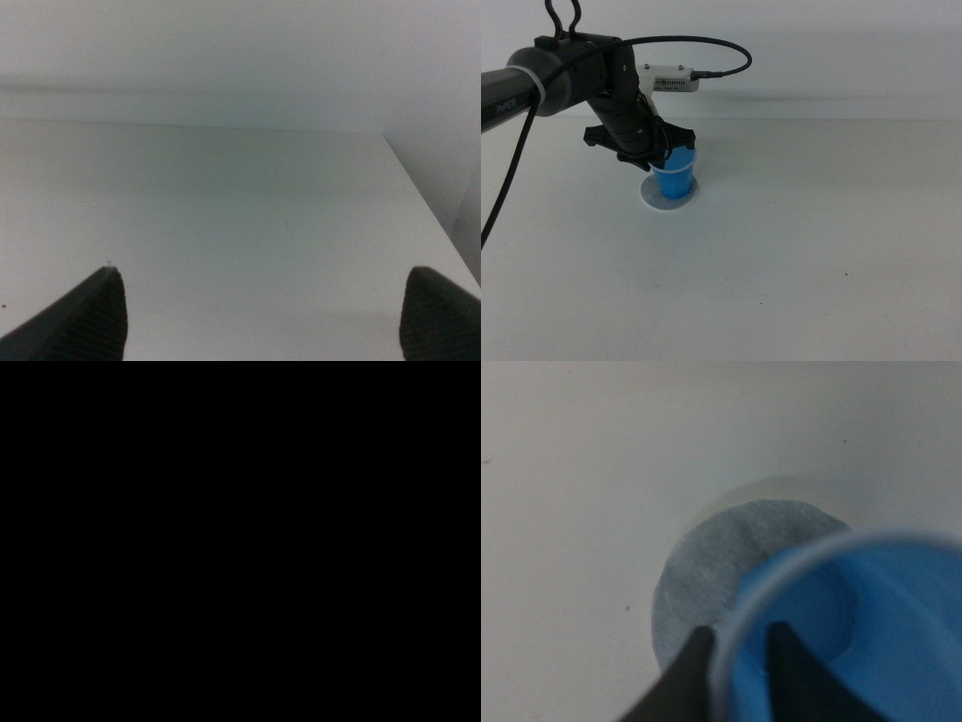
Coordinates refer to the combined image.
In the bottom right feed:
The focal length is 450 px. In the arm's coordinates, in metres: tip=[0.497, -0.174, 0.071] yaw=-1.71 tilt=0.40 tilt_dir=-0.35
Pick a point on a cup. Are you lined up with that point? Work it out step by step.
Cup: pixel (910, 632)
Going straight down, the gripper lands at: (731, 621)
Offset right in the image ≈ 0.069 m
Offset up in the image ≈ -0.008 m
Image right, in the arm's axes = (cos(yaw), sin(yaw)) = (cos(-1.71), sin(-1.71)) = (-0.139, -0.990)
Image up, in the arm's axes = (-sin(yaw), cos(yaw)) = (0.990, -0.139)
Move = offset right × image right + offset up × image up = 0.069 × (-0.139, -0.990) + (-0.008) × (0.990, -0.139) = (-0.018, -0.067) m
Target = tip + move = (0.497, -0.174) + (-0.018, -0.067) = (0.479, -0.241) m
Length of the move = √((-0.018)² + (-0.067)²) = 0.069 m
Lined up (within 0.02 m)? 0.069 ≥ 0.02, so no
